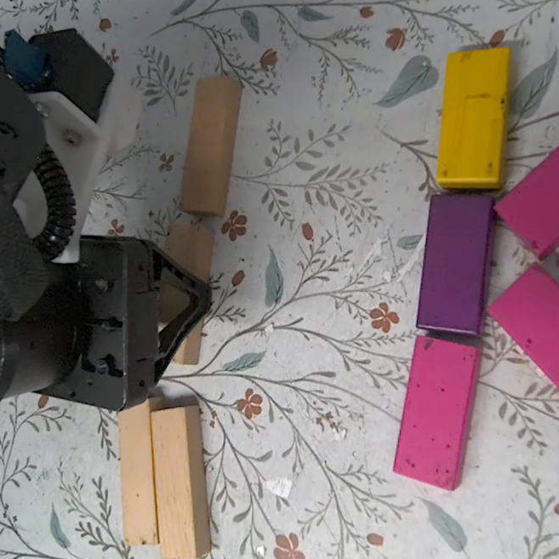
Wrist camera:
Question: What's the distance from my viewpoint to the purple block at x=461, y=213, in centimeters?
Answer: about 26.4 cm

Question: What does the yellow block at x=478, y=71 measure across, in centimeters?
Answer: about 2.8 cm

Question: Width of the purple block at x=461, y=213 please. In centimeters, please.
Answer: about 2.9 cm

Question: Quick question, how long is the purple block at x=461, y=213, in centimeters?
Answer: about 6.0 cm

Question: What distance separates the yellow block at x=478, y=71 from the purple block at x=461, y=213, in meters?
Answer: about 0.062 m

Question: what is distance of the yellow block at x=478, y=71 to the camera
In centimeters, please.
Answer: about 26.7 cm

